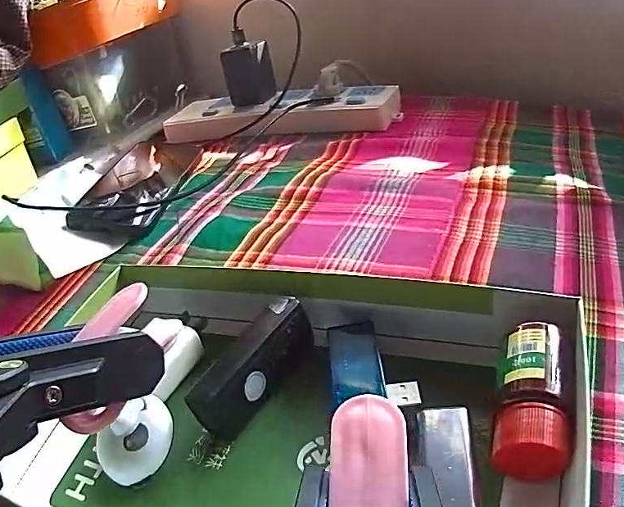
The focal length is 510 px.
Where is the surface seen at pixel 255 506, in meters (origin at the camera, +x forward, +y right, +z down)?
(0.174, -0.023, 0.095)

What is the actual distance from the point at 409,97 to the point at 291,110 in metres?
0.14

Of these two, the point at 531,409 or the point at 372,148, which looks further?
the point at 372,148

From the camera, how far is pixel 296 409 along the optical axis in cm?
20.9

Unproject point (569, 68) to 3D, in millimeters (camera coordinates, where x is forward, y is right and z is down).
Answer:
(480, 272, -218)

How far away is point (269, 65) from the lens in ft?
1.74

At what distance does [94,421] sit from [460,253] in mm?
221

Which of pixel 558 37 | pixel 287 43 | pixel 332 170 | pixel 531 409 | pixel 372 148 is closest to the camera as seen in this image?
pixel 531 409

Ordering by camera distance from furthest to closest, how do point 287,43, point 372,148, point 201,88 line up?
point 201,88 → point 287,43 → point 372,148

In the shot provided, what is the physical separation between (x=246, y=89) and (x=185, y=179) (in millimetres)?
137

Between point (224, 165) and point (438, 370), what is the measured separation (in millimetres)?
317

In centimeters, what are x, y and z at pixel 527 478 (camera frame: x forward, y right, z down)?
(15.5, 7.7, 7.9)

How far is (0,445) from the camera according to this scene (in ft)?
0.27

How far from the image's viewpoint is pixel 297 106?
1.630ft

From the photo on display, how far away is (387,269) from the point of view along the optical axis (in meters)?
0.28

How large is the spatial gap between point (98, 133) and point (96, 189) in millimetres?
285

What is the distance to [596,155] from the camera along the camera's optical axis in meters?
0.38

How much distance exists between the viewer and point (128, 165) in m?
0.45

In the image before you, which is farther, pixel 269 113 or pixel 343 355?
pixel 269 113

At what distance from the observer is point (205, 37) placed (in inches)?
27.02

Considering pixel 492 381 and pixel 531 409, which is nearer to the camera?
pixel 531 409

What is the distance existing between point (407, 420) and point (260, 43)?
17.34 inches

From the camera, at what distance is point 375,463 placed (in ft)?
0.34
